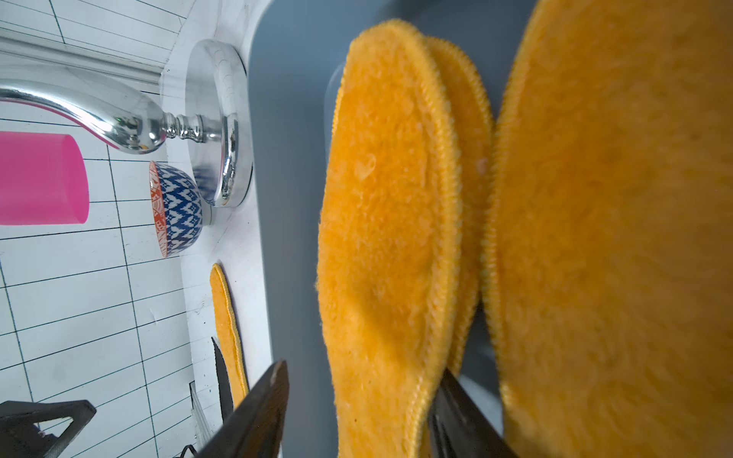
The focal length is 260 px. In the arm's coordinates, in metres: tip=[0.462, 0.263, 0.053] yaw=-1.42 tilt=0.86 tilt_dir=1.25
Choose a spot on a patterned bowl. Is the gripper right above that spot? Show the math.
Patterned bowl: at (176, 209)
Going straight down, the gripper lands at: (389, 355)
Gap right in the image ≈ -0.302 m
Gap up in the image ≈ 0.048 m
Image right, in the arm's axes = (cos(yaw), sin(yaw)) = (cos(-1.42), sin(-1.42)) = (0.150, -0.989)
Image up, in the arm's axes = (-sin(yaw), cos(yaw)) = (0.989, 0.150)
Move = gap right · image right + gap up · image up = -0.302 · (0.150, -0.989) + 0.048 · (0.989, 0.150) = (0.002, 0.306) m
New position = tip + move = (0.462, 0.263) + (0.002, 0.306) = (0.464, 0.569) m
Length of the move = √(0.002² + 0.306²) = 0.306 m
Lined up (within 0.02 m)? 0.306 ≥ 0.02, so no
